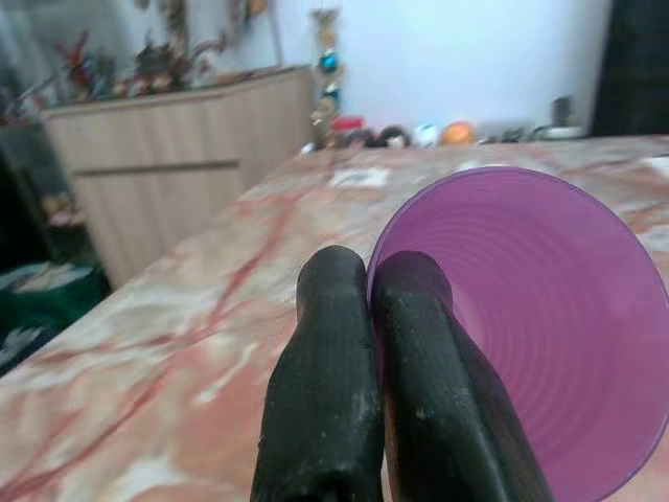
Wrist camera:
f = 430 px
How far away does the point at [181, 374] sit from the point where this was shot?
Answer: Somewhere near 34.3 cm.
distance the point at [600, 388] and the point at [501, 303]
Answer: Straight line: 4.0 cm.
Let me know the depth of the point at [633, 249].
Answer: That's 10.5 cm.
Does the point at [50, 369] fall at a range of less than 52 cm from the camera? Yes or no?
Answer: Yes.
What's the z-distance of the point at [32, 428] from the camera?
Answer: It's roughly 30.8 cm from the lens.
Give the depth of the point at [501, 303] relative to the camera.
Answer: It's about 14.2 cm away.
